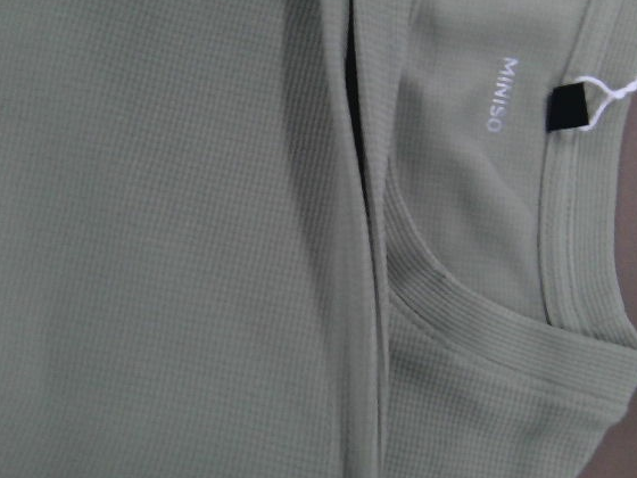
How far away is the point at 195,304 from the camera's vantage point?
0.553 feet

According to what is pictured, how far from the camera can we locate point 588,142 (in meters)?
0.178

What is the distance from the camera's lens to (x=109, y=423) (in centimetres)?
16.6

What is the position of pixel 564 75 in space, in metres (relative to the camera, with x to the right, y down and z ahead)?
(0.082, -0.054, 0.175)

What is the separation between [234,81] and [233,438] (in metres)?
0.115

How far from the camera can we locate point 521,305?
0.177 metres

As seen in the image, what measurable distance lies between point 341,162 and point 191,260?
2.25 inches

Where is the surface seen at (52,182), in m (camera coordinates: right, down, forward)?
(-0.085, -0.018, 0.169)

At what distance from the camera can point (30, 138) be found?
0.169 meters

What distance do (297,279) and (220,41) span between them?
0.266 ft

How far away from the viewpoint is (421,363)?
0.574ft

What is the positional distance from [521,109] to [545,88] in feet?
0.035

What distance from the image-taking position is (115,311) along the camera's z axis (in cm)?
16.8

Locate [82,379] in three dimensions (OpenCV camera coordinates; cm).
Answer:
(-7.5, 4.5, 16.7)

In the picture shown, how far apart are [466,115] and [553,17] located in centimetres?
4.4

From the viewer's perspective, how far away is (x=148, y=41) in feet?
0.560

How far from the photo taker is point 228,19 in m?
0.172

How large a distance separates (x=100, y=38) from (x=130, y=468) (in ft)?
0.450
